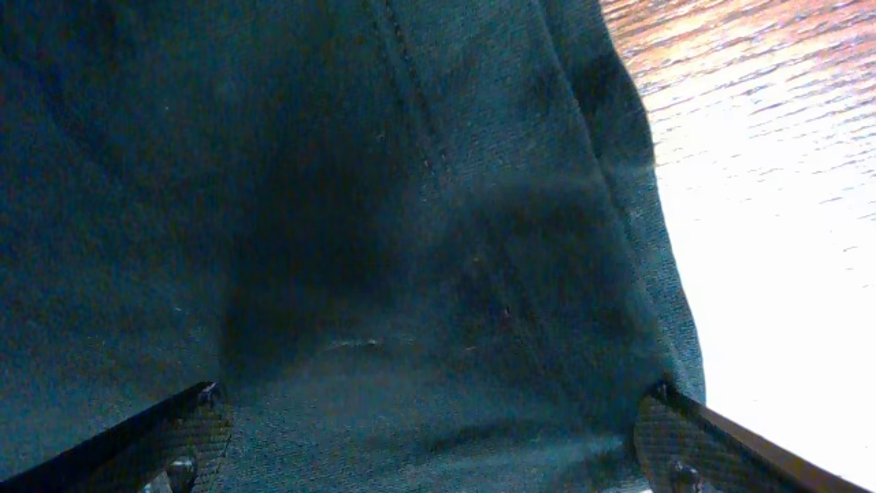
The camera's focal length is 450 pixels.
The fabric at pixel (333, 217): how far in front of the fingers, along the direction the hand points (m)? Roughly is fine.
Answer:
Approx. 0.01 meters.
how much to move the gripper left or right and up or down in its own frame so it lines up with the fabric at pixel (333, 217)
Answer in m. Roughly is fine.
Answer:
Left by 0.02 meters, up by 0.04 meters.
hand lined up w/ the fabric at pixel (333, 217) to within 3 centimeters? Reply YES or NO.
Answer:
NO.
